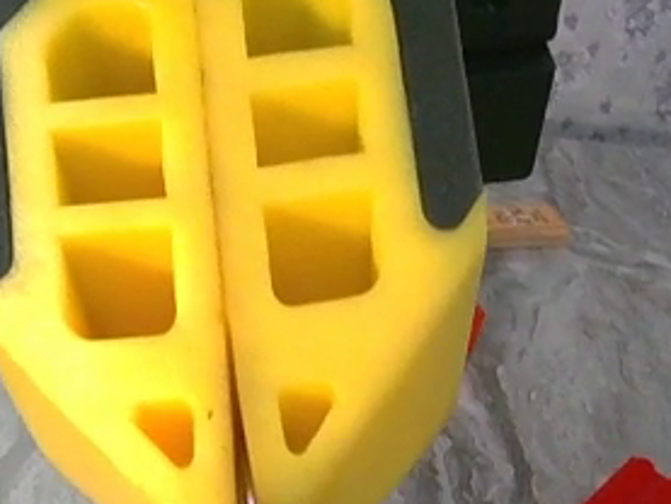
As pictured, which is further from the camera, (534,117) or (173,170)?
(534,117)

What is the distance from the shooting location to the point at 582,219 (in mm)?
658

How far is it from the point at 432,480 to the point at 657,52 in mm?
502

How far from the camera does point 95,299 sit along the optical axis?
3.59 inches

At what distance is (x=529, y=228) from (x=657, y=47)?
0.890ft

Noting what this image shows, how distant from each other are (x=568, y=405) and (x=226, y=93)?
0.427 m

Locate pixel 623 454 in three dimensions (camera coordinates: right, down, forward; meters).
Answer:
(0.141, 0.100, 0.465)

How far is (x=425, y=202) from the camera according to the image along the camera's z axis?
0.090 metres

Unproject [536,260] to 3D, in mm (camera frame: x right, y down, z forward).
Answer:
(124, 7, 602)

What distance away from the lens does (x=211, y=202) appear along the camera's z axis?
8.9 cm

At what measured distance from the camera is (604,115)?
2.688 ft

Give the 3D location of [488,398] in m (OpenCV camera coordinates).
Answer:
(0.076, 0.075, 0.478)

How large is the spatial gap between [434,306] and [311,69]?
26mm

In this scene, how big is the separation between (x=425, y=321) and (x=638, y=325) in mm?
506

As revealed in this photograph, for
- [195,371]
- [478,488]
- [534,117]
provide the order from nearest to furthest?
1. [195,371]
2. [534,117]
3. [478,488]

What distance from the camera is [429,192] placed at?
3.54 inches

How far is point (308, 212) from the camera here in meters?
0.090

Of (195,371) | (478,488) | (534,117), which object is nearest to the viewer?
(195,371)

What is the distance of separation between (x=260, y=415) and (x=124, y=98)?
0.109 feet

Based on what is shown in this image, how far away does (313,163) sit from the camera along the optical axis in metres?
0.090

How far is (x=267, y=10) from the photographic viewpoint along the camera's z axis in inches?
3.90

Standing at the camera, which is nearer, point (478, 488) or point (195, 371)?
point (195, 371)
